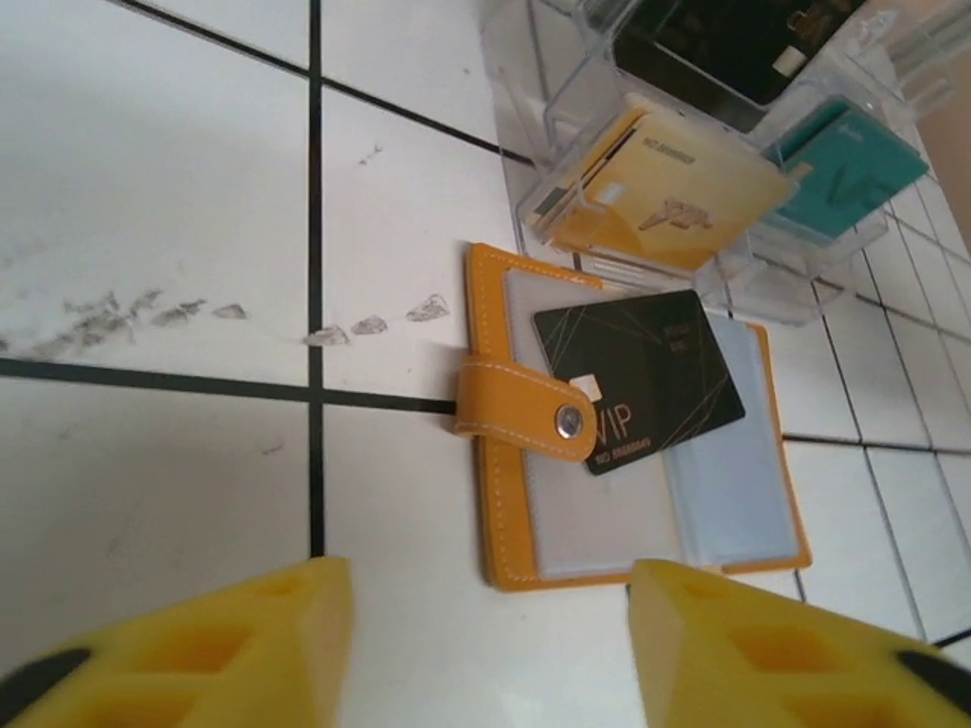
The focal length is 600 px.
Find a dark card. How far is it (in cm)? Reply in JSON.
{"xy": [642, 355], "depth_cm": 20.7}
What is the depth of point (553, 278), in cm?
20.1
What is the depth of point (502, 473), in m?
0.16
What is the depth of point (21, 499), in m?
0.11
